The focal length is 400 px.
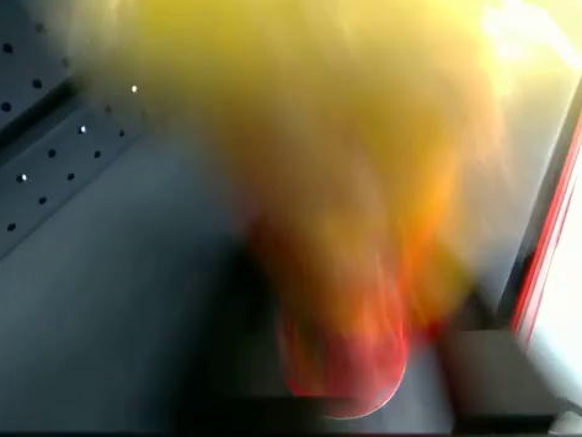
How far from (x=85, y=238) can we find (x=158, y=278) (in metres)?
0.062

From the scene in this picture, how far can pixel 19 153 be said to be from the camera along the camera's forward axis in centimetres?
26.2

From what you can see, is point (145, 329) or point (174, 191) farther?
point (174, 191)

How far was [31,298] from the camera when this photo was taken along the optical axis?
0.260m

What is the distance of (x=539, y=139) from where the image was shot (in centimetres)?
30.1

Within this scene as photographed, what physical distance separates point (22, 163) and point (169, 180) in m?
0.091

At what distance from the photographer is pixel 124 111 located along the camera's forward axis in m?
0.307

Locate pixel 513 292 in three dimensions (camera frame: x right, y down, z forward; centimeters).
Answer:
(13.1, 4.4, 23.1)

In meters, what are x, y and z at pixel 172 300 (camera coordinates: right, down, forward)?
(-0.074, 0.052, 0.258)

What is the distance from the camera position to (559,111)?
0.318 metres

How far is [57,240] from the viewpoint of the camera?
0.281 m

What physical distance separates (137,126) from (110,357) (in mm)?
168

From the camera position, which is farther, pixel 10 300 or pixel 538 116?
pixel 538 116

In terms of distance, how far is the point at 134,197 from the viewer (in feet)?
1.000

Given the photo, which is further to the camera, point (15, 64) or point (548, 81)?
point (548, 81)

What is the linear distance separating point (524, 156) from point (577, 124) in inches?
2.38

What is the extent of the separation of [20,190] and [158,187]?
8.5 cm

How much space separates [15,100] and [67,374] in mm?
167

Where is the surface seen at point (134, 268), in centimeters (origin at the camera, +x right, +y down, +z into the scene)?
(-10.2, 3.4, 27.1)

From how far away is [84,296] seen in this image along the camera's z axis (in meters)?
0.261

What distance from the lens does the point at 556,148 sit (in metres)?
0.296
